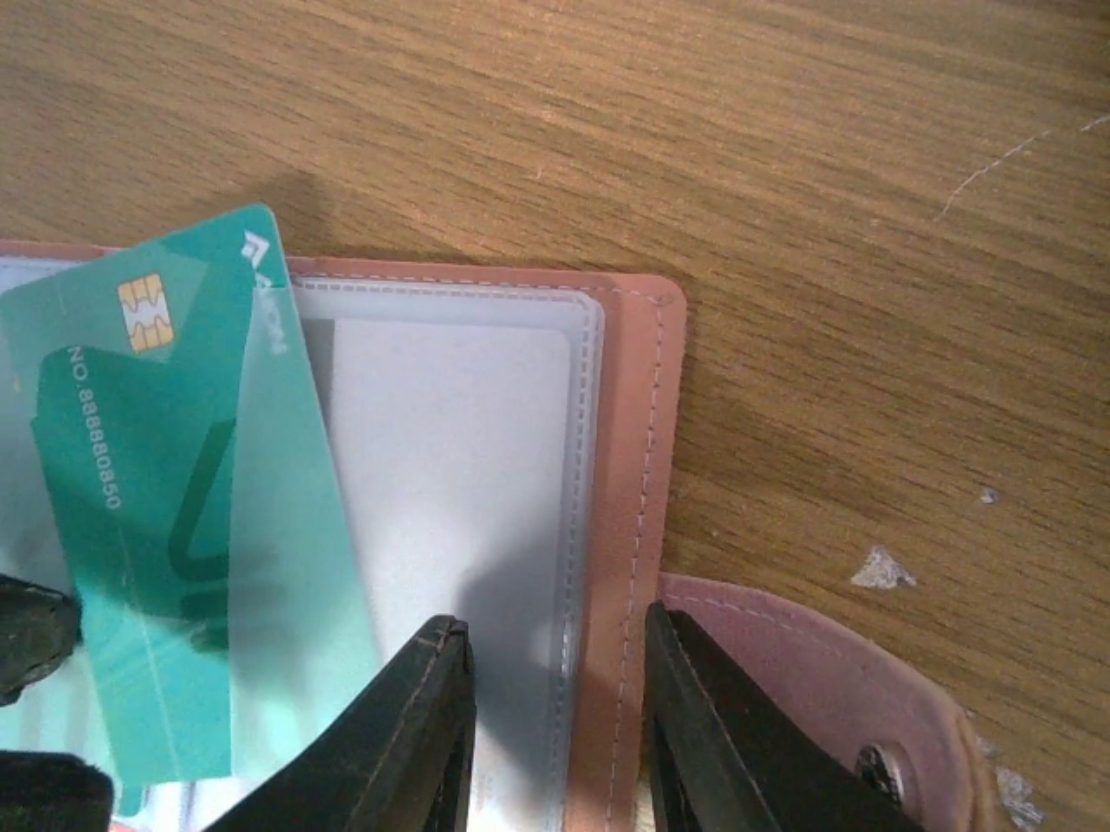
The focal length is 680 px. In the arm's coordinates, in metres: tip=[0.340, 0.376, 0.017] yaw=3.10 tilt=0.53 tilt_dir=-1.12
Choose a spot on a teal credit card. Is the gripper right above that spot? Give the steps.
Teal credit card: at (163, 380)
Going straight down, the gripper lands at: (561, 651)
Gap right in the image ≈ -0.062 m
Gap up in the image ≈ 0.039 m
Image right, in the arm's axes = (cos(yaw), sin(yaw)) = (cos(3.10), sin(3.10)) = (-0.999, 0.042)
Image up, in the arm's axes = (-sin(yaw), cos(yaw)) = (-0.042, -0.999)
Move = gap right × image right + gap up × image up = -0.062 × (-0.999, 0.042) + 0.039 × (-0.042, -0.999) = (0.060, -0.042) m
Goal = tip + move = (0.340, 0.376) + (0.060, -0.042) = (0.400, 0.334) m
Distance to move = √(0.060² + (-0.042)²) = 0.073 m
Lined up (within 0.02 m)? 0.073 ≥ 0.02, so no
